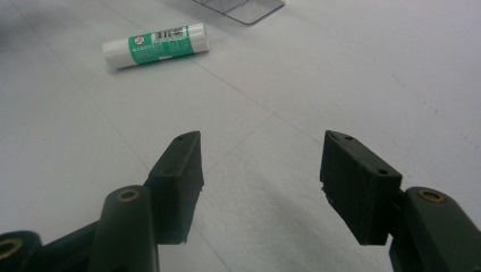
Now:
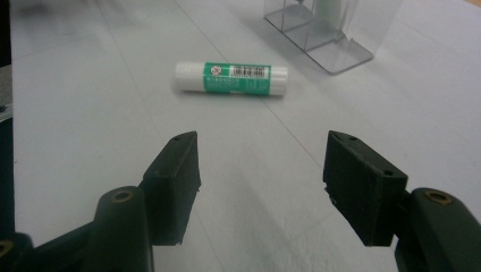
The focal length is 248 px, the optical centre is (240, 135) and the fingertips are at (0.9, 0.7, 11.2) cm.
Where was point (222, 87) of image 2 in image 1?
[150, 55]
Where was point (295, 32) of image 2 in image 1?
[213, 2]
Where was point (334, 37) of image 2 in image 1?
out of view
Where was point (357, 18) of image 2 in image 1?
out of view
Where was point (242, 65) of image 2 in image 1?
[162, 31]
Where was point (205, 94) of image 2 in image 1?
[138, 67]
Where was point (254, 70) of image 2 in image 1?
[173, 32]
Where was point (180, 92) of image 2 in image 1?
[115, 70]
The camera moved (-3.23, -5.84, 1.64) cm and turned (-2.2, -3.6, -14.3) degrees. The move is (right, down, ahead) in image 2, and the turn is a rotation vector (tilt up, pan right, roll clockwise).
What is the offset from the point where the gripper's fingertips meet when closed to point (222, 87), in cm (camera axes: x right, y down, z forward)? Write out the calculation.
In image 1: (150, 55)
Lens distortion: small
With the camera's turn undone = (150, 55) rotated by (2.2, 3.6, 14.3) degrees = (189, 28)
Shift in y = 28 − 87 = -59 px
Pixels from centre = 28 − 135 = -107 px
Depth = (focal length × move down − pixels from centre × move ahead) / shift = (248 × (-5.84) − (-107) × 1.64) / (-59) = (-1448.32 − (-175.48)) / (-59) = -1272.84 / (-59) = 21.6 cm
Right of the camera = (x − centre x) × depth / focal length = (222 − 240) × 21.6 / 248 = -1.6 cm
Down from the camera = (y − centre y) × depth / focal length = (87 − 135) × 21.6 / 248 = -4.2 cm
From the fingertips = (right, down, depth) − fingertips = (-1.6, -4.2, 21.6) − (0.9, 0.7, 11.2) = (-2.5, -4.9, 10.4) cm
Between the fingers? no
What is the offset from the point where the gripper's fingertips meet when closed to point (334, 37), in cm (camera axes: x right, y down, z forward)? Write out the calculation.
In image 1: out of view, so can't triangulate
Estimated depth ≈ 21.2 cm
Right of the camera = (x − centre x) × depth / focal length = (334 − 240) × 21.2 / 248 = 8.0 cm
Down from the camera = (y − centre y) × depth / focal length = (37 − 135) × 21.2 / 248 = -8.4 cm
From the fingertips = (right, down, depth) − fingertips = (8.0, -8.4, 21.2) − (0.9, 0.7, 11.2) = (7.1, -9.1, 10.0) cm
Between the fingers? no
